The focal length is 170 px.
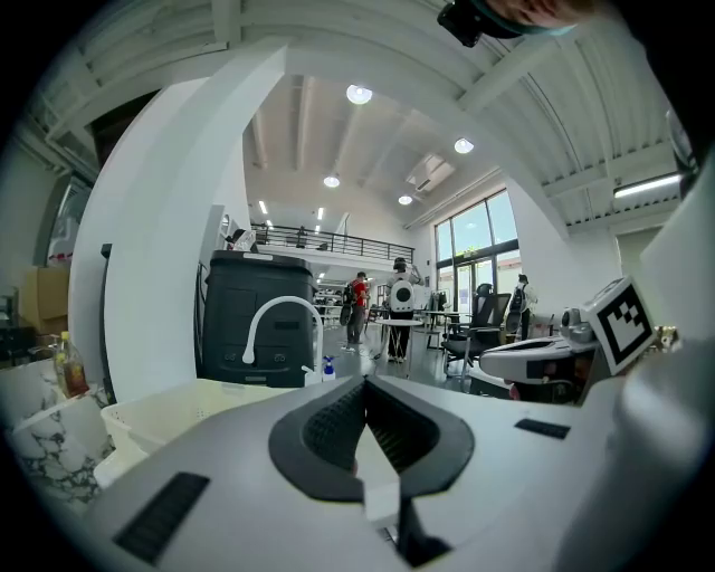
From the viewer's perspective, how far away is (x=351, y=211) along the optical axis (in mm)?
5906

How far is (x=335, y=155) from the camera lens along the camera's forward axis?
4.510 meters

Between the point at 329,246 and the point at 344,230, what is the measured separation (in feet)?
2.698

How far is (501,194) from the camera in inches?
146.58

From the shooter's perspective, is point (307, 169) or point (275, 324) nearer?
point (275, 324)

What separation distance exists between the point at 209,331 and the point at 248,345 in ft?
1.556

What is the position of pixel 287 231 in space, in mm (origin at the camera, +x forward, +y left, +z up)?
(5543, 2597, 2056)

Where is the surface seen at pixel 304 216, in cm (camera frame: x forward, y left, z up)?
(562.0, 202.8, 264.6)

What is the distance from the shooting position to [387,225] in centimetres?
637.4

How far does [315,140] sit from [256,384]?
19.485ft

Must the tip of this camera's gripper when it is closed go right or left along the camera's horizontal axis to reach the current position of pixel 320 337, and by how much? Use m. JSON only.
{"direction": "left", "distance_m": 0.131}

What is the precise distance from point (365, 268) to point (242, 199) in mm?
4470

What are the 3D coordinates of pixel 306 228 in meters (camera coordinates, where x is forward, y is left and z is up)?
(5.794, 1.975, 2.233)

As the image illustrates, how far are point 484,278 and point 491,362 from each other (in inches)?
219.93

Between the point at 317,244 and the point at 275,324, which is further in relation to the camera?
the point at 317,244

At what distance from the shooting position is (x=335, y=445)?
0.223 ft

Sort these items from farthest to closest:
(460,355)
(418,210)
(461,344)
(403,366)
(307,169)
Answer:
(418,210) > (307,169) > (403,366) > (461,344) > (460,355)

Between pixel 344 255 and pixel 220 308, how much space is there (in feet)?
18.103

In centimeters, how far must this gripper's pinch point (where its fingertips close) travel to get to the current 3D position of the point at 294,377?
79.4

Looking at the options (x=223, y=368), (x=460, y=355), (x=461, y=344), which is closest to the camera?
(x=223, y=368)

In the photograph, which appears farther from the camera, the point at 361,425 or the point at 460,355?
the point at 460,355

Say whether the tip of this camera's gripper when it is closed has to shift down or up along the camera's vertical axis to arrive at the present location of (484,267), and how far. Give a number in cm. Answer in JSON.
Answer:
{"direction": "up", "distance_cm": 72.5}

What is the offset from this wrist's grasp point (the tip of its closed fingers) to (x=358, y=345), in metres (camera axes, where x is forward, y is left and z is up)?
(3.130, 0.063, -1.061)

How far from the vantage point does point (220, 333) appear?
0.618 metres

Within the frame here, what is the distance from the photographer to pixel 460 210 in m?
4.994

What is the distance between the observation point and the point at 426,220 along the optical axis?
20.036ft

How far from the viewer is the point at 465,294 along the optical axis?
16.225ft
